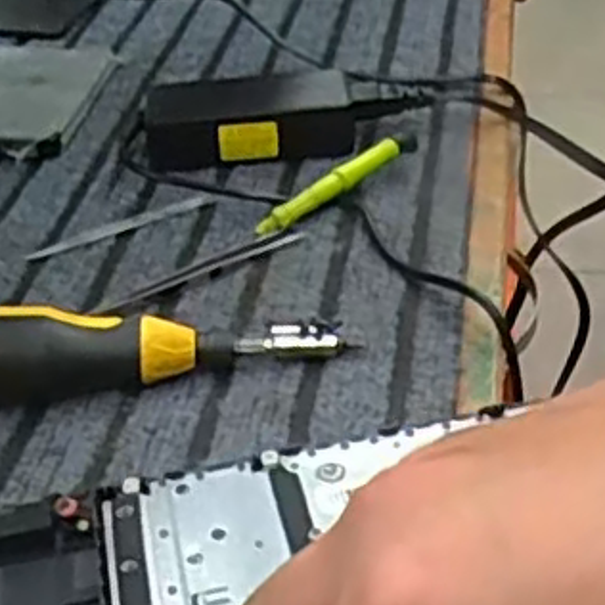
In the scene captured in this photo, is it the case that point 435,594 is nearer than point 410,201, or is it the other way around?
point 435,594

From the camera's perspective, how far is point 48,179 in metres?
0.587

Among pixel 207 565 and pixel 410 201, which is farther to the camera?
pixel 410 201

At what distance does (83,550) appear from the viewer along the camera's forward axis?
37.0 cm

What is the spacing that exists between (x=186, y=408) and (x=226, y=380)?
0.067ft

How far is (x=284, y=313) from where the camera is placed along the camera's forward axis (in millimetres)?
476

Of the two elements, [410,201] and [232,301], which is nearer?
[232,301]

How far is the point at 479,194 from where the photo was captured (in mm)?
548

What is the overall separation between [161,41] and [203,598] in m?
0.467

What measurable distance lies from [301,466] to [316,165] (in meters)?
0.224

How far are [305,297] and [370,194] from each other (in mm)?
89

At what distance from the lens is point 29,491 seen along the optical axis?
0.401 meters

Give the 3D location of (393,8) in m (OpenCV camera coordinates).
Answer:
(0.061, -0.196, 0.726)

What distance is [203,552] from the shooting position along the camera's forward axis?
0.368 m

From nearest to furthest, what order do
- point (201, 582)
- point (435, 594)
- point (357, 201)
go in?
point (435, 594)
point (201, 582)
point (357, 201)

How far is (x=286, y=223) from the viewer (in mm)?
522

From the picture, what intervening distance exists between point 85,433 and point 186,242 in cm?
13.4

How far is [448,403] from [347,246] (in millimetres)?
117

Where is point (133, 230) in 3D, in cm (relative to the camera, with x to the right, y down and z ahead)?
(-8.4, -3.5, 54.0)

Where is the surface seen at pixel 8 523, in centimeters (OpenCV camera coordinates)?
(-9.8, 7.4, 36.9)

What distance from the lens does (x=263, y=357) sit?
1.457ft

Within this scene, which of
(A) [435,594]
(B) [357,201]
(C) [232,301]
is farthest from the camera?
(B) [357,201]

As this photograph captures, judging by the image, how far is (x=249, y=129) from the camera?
1.855 feet
